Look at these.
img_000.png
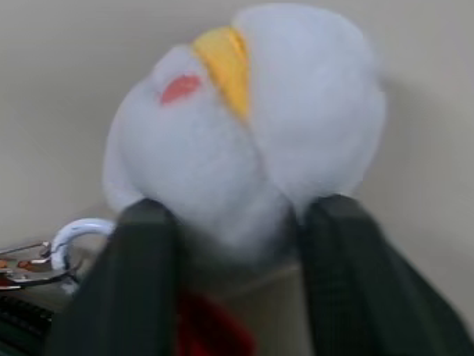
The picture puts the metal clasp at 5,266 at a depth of 0.112 meters.
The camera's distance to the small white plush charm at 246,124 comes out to 0.089 meters.
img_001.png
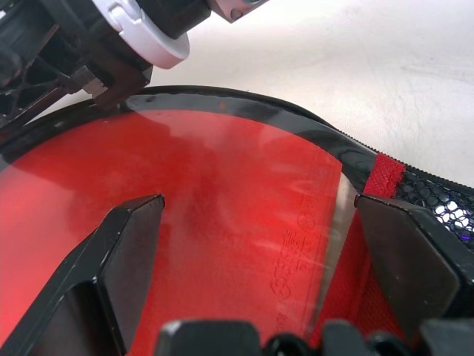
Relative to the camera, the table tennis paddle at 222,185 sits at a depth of 0.123 meters.
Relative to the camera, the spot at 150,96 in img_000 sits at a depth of 0.091 meters.
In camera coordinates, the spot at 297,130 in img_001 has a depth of 0.132 meters.
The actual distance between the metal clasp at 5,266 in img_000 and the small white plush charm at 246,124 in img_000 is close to 0.062 meters.
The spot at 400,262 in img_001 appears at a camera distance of 0.076 meters.
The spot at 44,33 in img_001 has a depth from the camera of 0.096 meters.
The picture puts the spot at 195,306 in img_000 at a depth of 0.093 meters.
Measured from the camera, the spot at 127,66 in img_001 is 0.115 meters away.
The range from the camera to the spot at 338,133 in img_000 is 0.091 meters.
